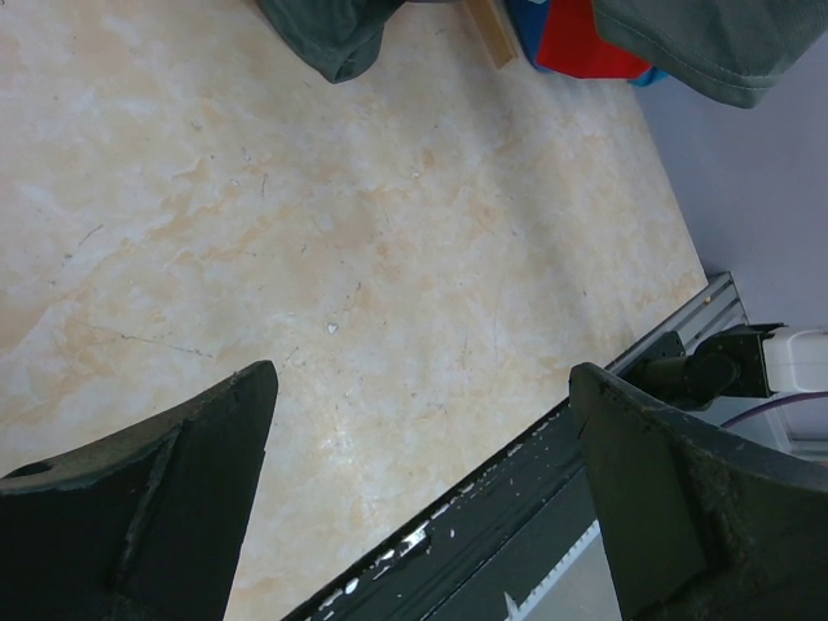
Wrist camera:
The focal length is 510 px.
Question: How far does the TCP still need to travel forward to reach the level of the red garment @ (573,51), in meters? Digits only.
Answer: 0.268

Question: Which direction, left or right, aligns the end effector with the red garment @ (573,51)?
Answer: right

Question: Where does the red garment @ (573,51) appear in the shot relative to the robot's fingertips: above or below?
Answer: above

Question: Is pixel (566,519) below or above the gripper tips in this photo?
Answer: below

